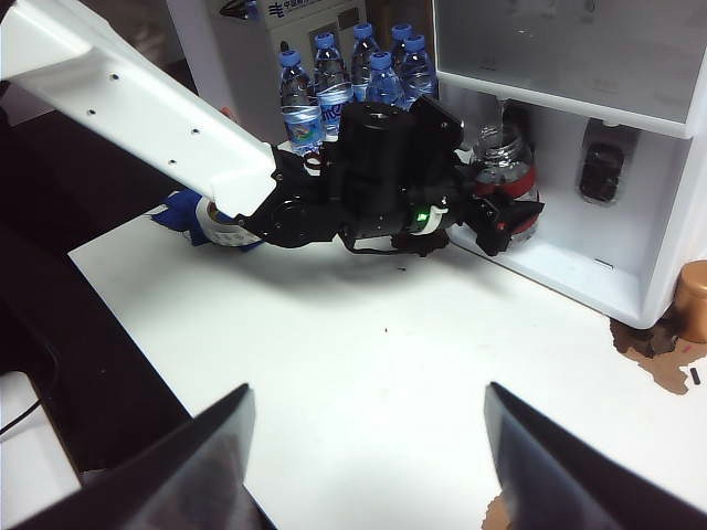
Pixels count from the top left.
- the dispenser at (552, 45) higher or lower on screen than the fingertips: higher
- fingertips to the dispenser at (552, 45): 0.391 metres
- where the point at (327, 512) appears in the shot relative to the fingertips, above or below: below
